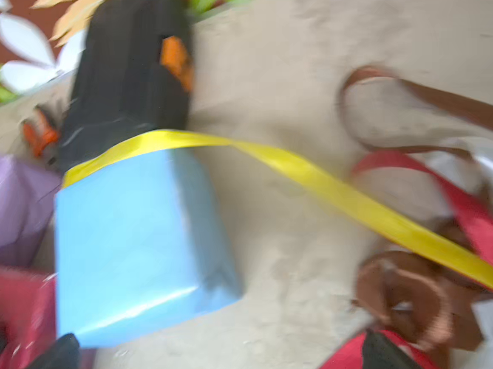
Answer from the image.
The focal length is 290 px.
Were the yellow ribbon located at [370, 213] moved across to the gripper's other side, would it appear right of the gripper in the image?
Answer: no
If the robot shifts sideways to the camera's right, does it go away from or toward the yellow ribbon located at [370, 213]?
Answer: toward
